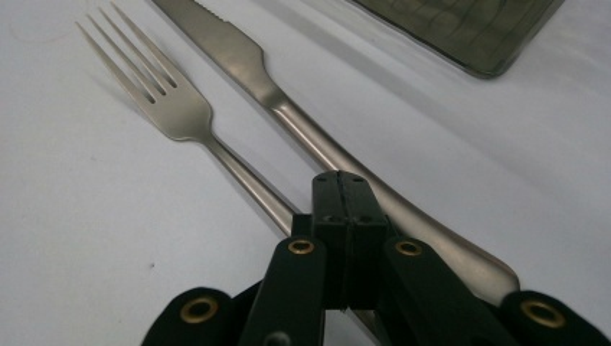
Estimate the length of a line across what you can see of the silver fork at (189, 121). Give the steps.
True size: about 2.1 cm
Edges: (171, 139), (208, 104)
Apparent size = sqrt((208 - 171)^2 + (139 - 104)^2) = 51 px
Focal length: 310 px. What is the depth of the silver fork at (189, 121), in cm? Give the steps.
Distance = focal length * true size / apparent size = 310 * 2.1 / 51 = 12.8 cm
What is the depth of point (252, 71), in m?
0.137
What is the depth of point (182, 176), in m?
0.122
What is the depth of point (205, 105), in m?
0.133
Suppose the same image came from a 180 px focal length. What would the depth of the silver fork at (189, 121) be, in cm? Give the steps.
Distance = focal length * true size / apparent size = 180 * 2.1 / 51 = 7.4 cm
